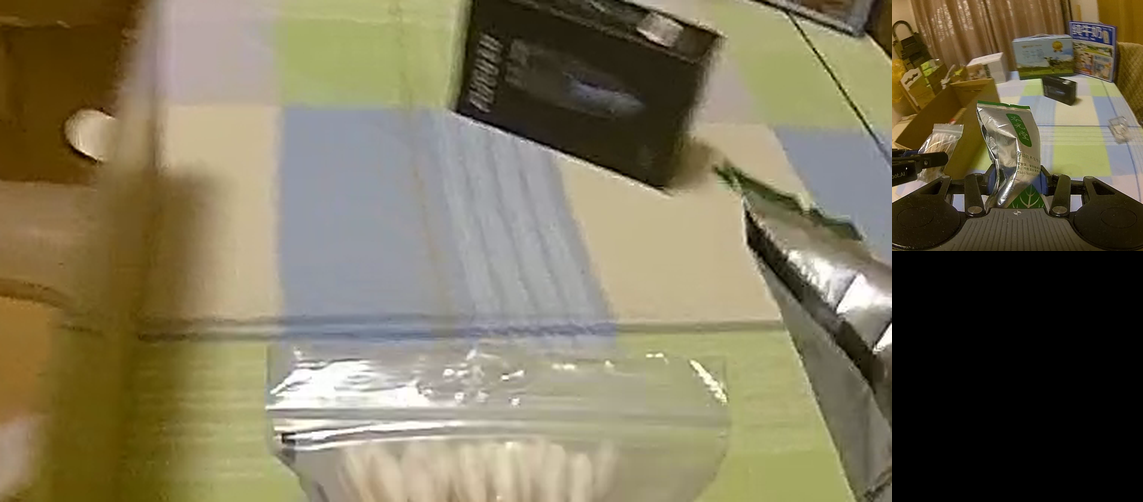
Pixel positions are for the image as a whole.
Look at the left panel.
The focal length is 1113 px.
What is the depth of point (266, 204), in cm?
50.4
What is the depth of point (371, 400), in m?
0.16
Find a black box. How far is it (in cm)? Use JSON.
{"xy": [580, 92], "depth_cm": 55.4}
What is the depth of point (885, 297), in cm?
18.0
